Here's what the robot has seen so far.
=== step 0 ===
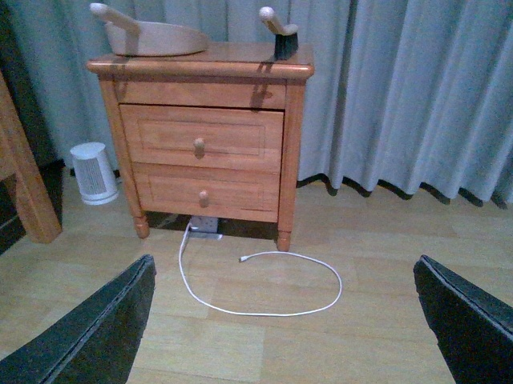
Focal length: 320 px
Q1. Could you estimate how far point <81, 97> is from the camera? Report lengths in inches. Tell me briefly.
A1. Its depth is about 40.2 inches.

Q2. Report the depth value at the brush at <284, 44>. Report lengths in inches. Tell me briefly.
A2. Close to 27.0 inches.

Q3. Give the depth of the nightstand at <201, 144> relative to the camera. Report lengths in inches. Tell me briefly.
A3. It's 28.7 inches away.

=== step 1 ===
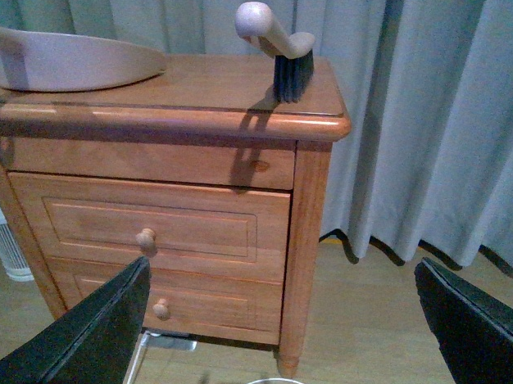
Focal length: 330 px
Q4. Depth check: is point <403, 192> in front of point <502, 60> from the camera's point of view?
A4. No

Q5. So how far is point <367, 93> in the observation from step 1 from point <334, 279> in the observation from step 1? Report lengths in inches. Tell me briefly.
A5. About 18.9 inches apart.

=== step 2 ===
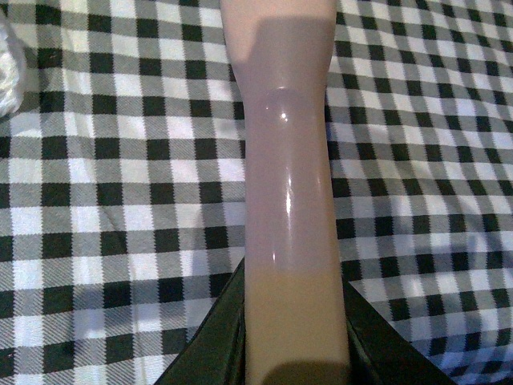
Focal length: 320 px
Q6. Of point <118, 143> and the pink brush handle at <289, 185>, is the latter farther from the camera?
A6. No

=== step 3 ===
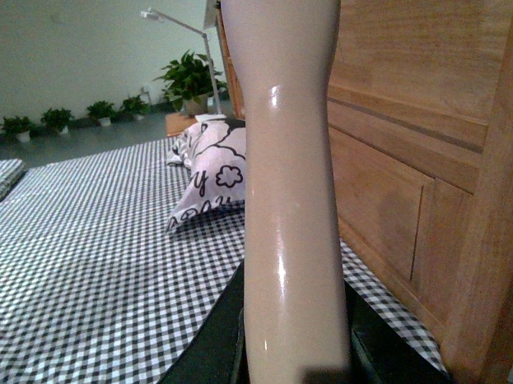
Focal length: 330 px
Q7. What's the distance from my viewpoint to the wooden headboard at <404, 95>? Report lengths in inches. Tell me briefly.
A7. 17.5 inches or so.

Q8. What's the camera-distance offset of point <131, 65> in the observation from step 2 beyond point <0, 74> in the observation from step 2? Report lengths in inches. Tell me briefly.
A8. My estimate is 1.1 inches.

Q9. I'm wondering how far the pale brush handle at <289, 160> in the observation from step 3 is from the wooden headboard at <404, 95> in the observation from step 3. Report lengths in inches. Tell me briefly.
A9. approx 16.7 inches

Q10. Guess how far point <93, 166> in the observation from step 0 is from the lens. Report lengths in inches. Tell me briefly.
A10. About 40.2 inches from the camera.

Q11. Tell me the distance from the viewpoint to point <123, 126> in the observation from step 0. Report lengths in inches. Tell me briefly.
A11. Looks like 29.1 inches.

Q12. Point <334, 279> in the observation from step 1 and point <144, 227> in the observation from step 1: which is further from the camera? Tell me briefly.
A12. The more distant is point <334, 279> in the observation from step 1.

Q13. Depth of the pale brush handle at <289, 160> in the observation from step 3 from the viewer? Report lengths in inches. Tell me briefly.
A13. 3.3 inches or so.

